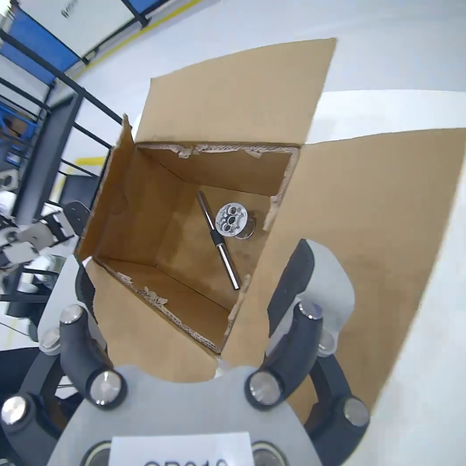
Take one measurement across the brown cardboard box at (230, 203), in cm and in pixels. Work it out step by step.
True size ≈ 40.5 cm
Edges: (109, 161), (429, 272)
Size in the image = √((429 - 109)² + (272 - 161)²) = 339 px
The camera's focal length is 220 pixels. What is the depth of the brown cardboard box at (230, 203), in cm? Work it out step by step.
Distance = focal length × true size / size in the image = 220 × 40.5 / 339 = 26.3 cm
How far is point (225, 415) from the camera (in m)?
0.053
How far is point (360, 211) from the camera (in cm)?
16.1
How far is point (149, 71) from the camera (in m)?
1.981
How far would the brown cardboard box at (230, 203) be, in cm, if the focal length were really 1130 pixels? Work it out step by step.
Distance = focal length × true size / size in the image = 1130 × 40.5 / 339 = 135.0 cm
